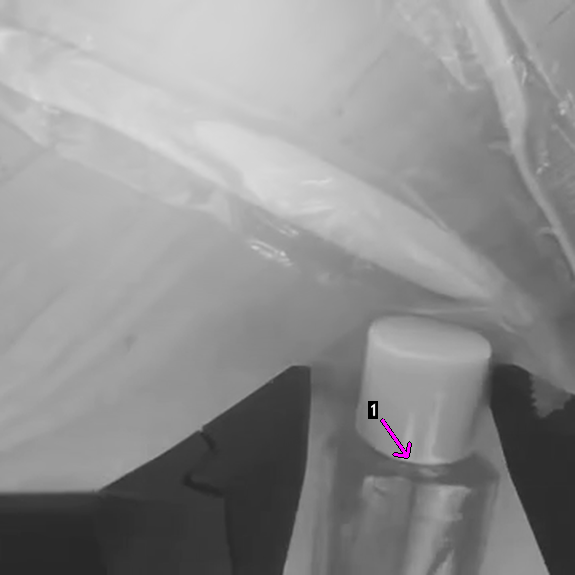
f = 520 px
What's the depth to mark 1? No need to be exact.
It's about 90 mm away.
